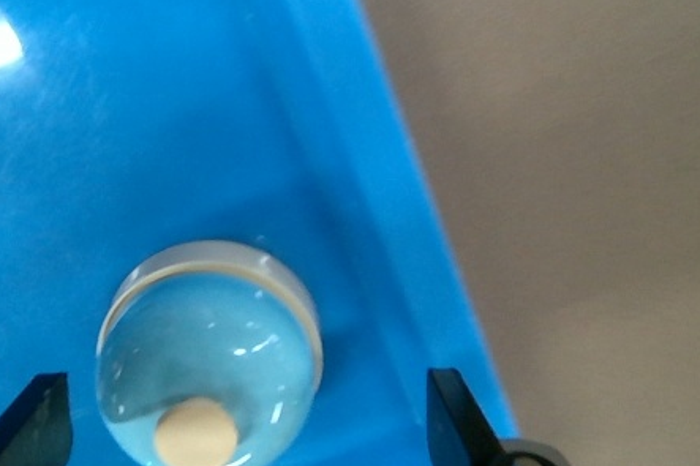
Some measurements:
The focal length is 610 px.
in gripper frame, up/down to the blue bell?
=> Target offset 16 mm up.
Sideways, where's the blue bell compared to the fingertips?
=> For the blue bell: 8 mm to the left.
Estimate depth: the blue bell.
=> About 143 mm from the camera.
